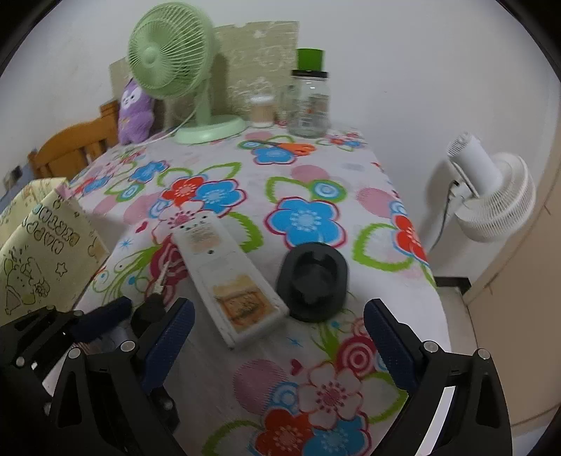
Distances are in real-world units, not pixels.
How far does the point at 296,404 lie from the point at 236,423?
1.51 inches

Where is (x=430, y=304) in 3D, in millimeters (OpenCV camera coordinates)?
(129, 55, 145)

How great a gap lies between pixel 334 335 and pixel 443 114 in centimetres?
65.8

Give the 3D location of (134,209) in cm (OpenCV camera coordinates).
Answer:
(-19.1, -4.1, 23.7)

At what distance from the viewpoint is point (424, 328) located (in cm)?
13.1

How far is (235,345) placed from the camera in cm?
11.6

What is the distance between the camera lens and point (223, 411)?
0.097 meters

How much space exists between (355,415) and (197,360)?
0.351 ft

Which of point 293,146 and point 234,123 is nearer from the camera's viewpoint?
point 293,146

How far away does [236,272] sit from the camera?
14.7 centimetres

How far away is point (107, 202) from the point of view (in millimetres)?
254

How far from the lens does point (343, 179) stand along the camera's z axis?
28.1 centimetres

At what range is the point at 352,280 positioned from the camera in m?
0.167

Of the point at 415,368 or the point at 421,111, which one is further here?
the point at 421,111

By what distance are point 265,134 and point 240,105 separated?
6.89 inches

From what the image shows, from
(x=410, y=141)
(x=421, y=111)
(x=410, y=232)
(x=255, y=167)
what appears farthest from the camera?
(x=410, y=141)

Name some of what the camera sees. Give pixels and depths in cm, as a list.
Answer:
- key (150, 308): 13.8 cm
- black holder (312, 280): 15.5 cm

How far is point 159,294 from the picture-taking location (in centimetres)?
15.2
